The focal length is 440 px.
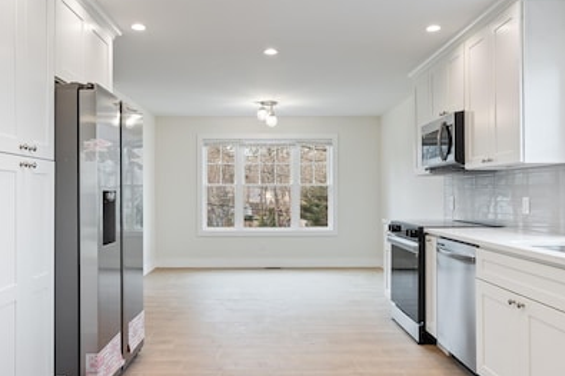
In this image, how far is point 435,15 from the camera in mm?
3204

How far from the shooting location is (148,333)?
3.72m

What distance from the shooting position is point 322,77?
4841 millimetres

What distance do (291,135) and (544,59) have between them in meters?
4.61

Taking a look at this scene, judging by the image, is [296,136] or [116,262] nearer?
[116,262]

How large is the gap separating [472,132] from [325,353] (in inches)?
80.1

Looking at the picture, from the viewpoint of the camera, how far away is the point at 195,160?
7.06 meters

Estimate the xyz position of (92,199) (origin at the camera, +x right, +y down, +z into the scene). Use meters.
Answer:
(-1.06, 0.06, 2.41)

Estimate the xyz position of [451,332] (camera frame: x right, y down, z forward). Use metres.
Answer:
(1.16, 1.00, 3.07)

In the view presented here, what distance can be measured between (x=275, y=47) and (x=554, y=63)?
81.6 inches

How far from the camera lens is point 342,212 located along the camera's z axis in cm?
723

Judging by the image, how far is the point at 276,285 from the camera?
5.72 metres

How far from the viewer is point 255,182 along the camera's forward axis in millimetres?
7264

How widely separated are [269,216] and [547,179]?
4.68 m

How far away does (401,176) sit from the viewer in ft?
20.3

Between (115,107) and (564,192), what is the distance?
2.92m

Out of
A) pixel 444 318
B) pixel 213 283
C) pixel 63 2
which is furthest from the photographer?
pixel 213 283

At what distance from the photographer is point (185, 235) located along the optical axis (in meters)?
7.04

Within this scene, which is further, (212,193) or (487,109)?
(212,193)

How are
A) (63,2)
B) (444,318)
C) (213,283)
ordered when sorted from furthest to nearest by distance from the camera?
(213,283) > (444,318) > (63,2)

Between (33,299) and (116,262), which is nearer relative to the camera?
(33,299)

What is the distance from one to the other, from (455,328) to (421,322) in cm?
53

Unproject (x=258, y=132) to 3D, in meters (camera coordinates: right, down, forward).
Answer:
(-0.41, -0.91, 7.16)
